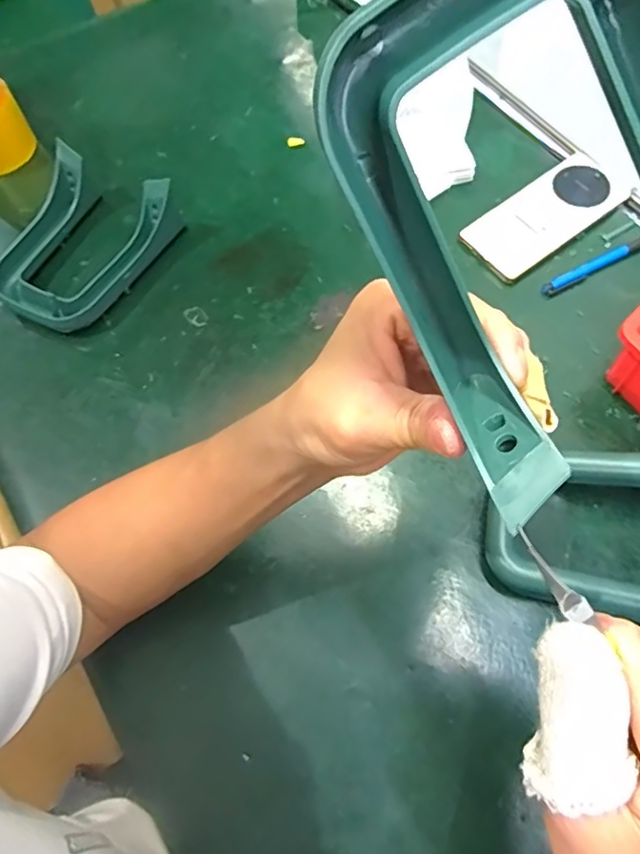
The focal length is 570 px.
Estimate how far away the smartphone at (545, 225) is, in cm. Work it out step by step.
Edges: (481, 259), (603, 172)
True span across the view ≈ 14.5 cm
Span in pixels = sqrt((603 - 481)^2 + (259 - 172)^2) = 150 px
Distance from the camera = focal length * true span / span in pixels = 570 * 14.5 / 150 = 55.1 cm
